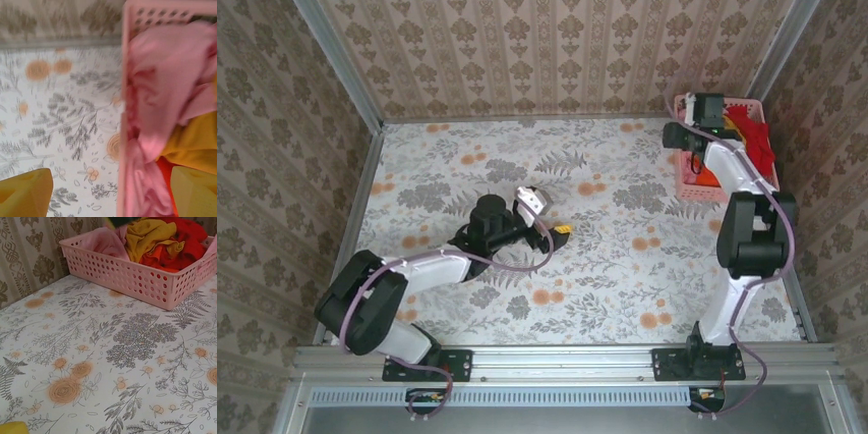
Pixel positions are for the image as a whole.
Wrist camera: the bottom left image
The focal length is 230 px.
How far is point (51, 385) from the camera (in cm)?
31.8
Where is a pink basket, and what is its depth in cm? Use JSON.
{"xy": [142, 278], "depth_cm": 45.7}
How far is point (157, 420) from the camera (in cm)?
27.4
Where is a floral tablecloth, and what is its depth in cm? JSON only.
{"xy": [125, 382], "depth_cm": 32.0}
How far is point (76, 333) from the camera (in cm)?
40.7
